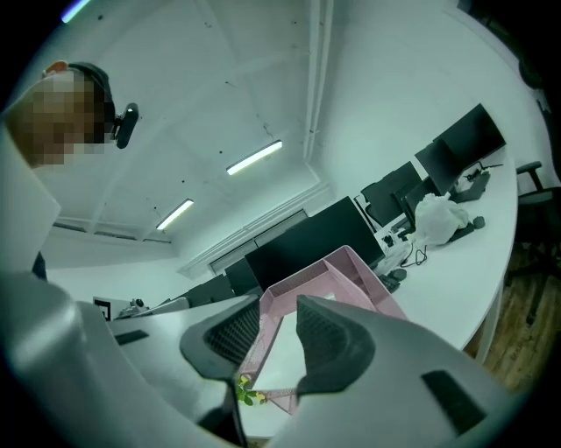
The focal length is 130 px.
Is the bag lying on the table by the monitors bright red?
No, the bag is white.
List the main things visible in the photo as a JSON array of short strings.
["gripper fingers", "pink tray", "white table", "black monitors", "white plastic bag", "cables", "office chair", "person", "ceiling lights", "small yellow and green object"]
I need to know: is the point at 346,267 over 0.3 meters from the camera?
yes
What distance separates the spot at pixel 251,204 from the camera?
3.41 meters
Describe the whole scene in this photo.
A gripper with dark fingers points toward a pink tray or box on a white table in an office-like room. Black monitors, a white plastic bag and some cables are on the table, with a dark office chair to the right. A person wearing something dark on their head is at the upper left, under a white ceiling with strip lights.
